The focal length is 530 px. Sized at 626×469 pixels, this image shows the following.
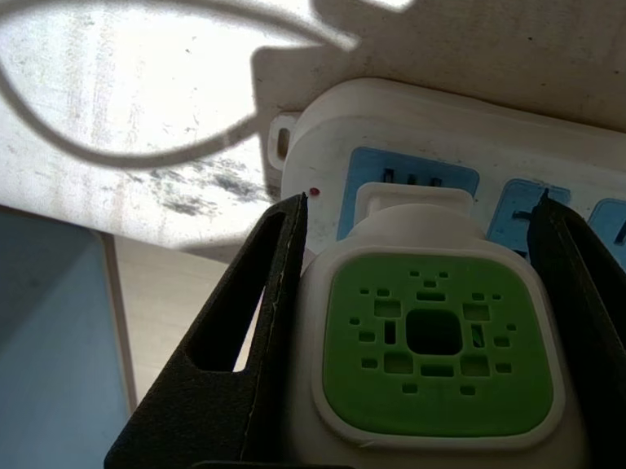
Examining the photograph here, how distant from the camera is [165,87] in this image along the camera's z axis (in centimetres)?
18.3

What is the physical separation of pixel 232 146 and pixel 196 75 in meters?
0.026

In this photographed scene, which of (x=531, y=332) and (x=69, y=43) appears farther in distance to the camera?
(x=69, y=43)

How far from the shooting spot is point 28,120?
200 millimetres

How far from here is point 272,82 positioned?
17.2cm

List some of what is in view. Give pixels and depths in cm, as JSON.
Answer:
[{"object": "power strip", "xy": [585, 168], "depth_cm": 14.3}]

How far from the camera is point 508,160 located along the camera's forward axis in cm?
14.6

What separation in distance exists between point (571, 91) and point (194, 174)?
0.133 meters

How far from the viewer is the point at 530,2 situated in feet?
0.458

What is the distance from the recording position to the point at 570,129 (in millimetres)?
151

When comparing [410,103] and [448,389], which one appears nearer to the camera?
[448,389]

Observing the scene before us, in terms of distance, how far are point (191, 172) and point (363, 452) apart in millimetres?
147

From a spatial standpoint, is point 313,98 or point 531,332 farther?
point 313,98

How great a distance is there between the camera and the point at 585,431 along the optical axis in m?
0.077

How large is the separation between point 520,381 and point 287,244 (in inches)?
1.98

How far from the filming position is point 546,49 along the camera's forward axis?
0.146 metres

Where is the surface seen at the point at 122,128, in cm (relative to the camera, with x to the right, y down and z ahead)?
(-6.6, -3.8, 19.6)

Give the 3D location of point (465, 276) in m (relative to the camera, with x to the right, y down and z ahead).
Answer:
(0.027, 0.007, 0.092)
